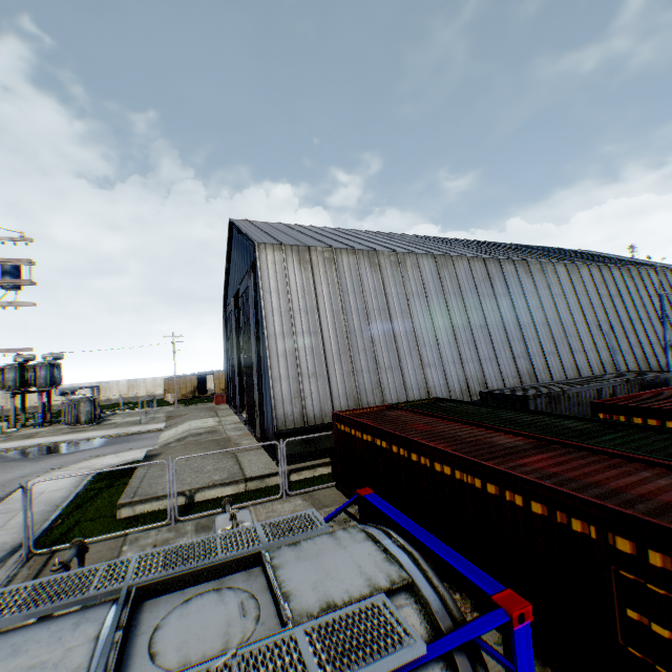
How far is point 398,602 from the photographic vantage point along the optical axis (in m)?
3.23

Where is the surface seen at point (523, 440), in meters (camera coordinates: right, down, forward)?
(4.53, 2.52, 8.12)

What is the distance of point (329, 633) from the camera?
2.77m

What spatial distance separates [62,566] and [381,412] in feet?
32.3

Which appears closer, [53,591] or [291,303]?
[53,591]

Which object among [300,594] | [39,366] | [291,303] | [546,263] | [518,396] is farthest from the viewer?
[39,366]

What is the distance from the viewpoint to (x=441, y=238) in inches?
1394

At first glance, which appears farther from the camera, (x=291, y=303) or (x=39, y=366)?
(x=39, y=366)

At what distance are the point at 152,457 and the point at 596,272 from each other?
35.7 metres

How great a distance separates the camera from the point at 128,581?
3627 millimetres

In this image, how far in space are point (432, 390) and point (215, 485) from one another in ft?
39.1

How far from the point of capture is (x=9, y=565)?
9.44m

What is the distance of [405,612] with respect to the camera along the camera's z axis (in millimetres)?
3145

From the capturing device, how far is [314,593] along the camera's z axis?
3258 millimetres

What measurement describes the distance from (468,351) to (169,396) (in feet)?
146

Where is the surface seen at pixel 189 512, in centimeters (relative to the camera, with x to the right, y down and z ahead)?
(-532, 643, 1221)

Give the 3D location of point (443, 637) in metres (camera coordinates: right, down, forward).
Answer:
(0.89, 2.49, 2.77)

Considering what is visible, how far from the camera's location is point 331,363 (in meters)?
17.1

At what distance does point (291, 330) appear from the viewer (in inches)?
665

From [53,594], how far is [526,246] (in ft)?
151

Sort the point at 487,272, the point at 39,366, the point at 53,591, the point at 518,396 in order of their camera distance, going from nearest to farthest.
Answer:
the point at 53,591, the point at 518,396, the point at 487,272, the point at 39,366

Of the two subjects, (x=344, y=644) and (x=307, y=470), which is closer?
(x=344, y=644)

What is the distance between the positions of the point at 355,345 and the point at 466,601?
12215 millimetres
